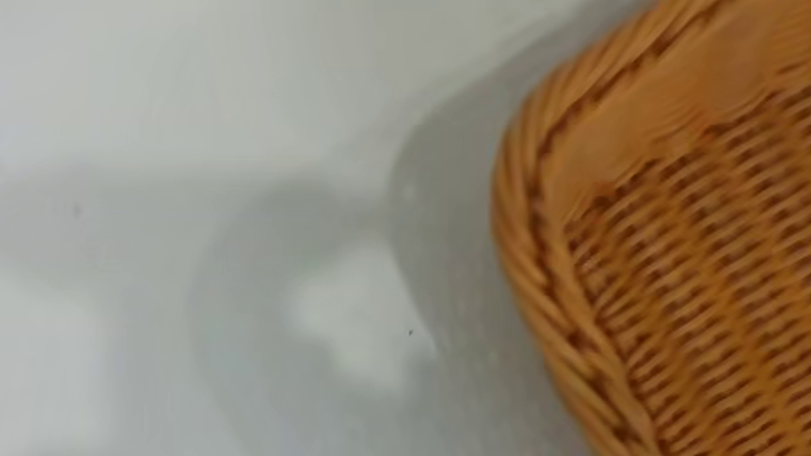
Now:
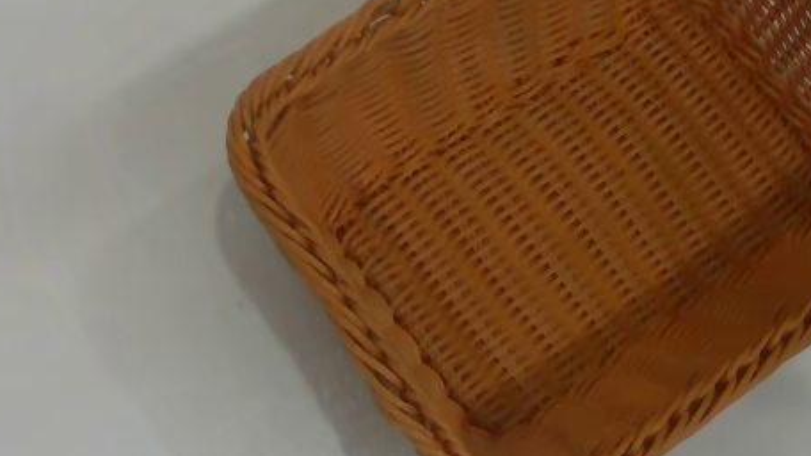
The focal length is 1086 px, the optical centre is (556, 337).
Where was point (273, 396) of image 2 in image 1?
out of view
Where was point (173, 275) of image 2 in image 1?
[320, 278]
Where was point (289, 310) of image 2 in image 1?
[476, 343]
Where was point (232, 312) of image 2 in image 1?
[398, 341]
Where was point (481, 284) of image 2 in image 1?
[747, 341]
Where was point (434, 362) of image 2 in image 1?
[670, 450]
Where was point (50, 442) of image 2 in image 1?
out of view
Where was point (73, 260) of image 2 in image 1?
[176, 244]
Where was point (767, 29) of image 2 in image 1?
out of view
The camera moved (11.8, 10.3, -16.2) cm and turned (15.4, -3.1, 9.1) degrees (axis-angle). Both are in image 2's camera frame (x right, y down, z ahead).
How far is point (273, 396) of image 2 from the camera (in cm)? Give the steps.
In image 1: out of view, so can't triangulate
Estimated depth ≈ 46.9 cm
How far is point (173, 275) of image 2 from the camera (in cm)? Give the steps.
In image 1: (320, 278)
Lens distortion: small
With the camera's turn undone = (320, 278) rotated by (-15.4, 3.1, -9.1) degrees = (393, 606)
Disparity in y = 606 - 275 = 331 px
Pixels from centre = 606 - 337 = 269 px
Depth = (focal length × move down - pixels from centre × move ahead) / disparity = (1086 × 10.3 - 269 × (-16.2)) / 331 = (11185.8 - (-4357.8)) / 331 = 15543.6 / 331 = 47.0 cm
